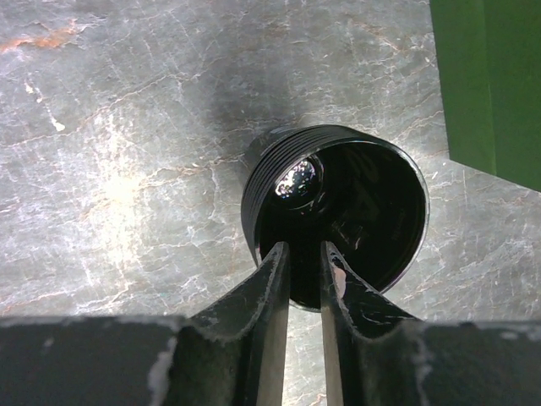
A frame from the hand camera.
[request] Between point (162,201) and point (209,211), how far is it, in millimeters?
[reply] 34 millimeters
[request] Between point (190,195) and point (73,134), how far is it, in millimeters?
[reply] 82 millimeters
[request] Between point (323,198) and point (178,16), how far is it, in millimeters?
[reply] 149 millimeters
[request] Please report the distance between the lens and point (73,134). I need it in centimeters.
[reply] 24.5 centimeters
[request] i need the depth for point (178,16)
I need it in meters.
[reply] 0.236 meters
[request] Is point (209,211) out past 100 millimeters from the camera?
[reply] yes
